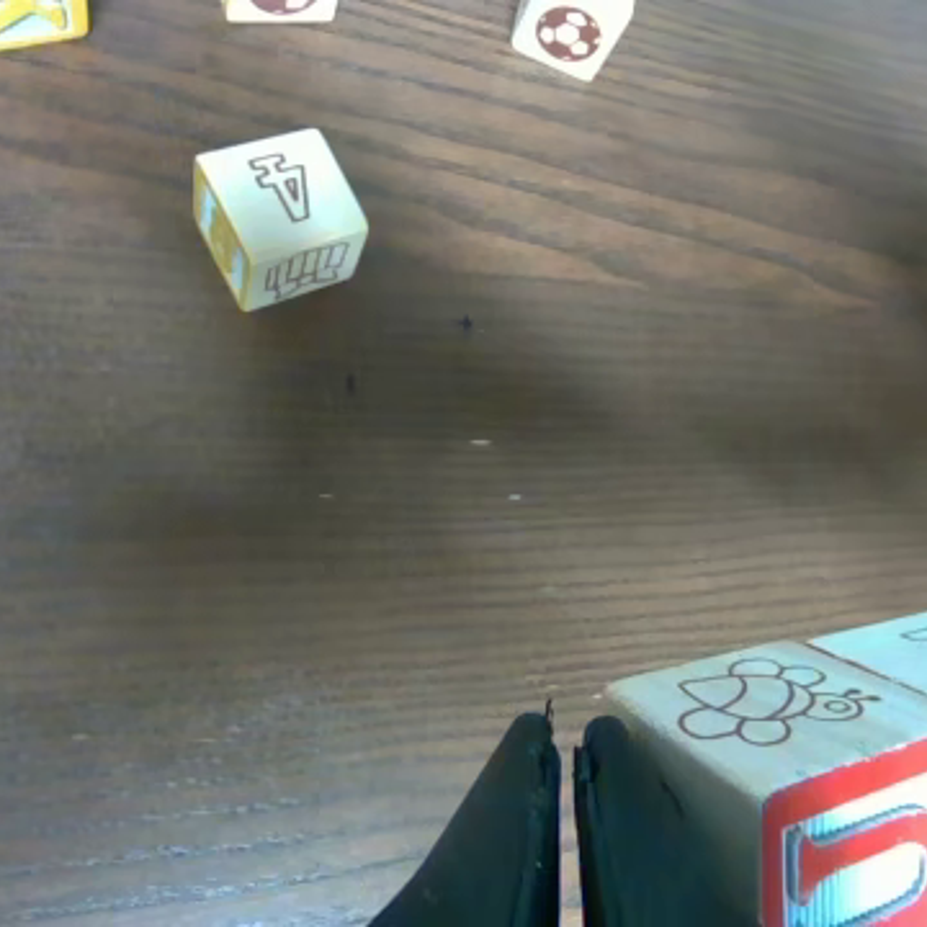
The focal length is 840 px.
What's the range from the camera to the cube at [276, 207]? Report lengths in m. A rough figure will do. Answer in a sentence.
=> The distance from the camera to the cube at [276, 207] is 0.19 m.
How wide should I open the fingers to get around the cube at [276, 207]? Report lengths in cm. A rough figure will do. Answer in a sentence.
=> The physical width of the cube at [276, 207] comes out to 4 cm.
